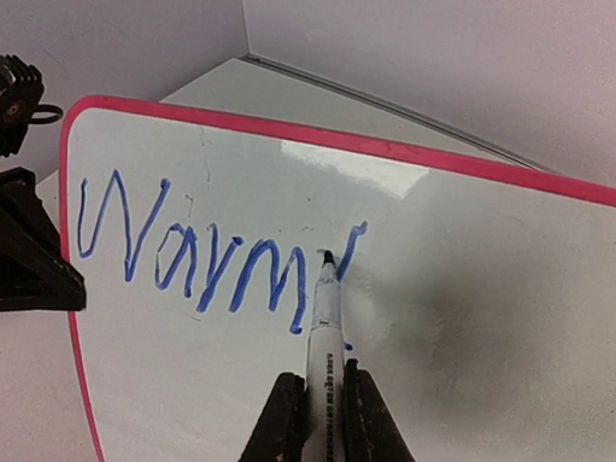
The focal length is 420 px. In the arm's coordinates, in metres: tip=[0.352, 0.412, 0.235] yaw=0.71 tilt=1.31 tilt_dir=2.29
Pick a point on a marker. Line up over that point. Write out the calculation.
Marker: at (324, 326)
Where the gripper would land: (330, 387)
Offset right in the picture ≈ -0.001 m
Offset up in the picture ≈ 0.018 m
Picture right, in the arm's axes = (cos(yaw), sin(yaw)) = (cos(0.71), sin(0.71)) = (0.758, 0.652)
Picture up, in the arm's axes = (-sin(yaw), cos(yaw)) = (-0.652, 0.758)
Move = offset right · picture right + offset up · picture up = -0.001 · (0.758, 0.652) + 0.018 · (-0.652, 0.758) = (-0.012, 0.013) m
Goal = tip + move = (0.352, 0.412) + (-0.012, 0.013) = (0.340, 0.425) m
Length of the move = √((-0.012)² + 0.013²) = 0.018 m
Lined up before the move (within 0.02 m)? 0.018 < 0.02, so yes
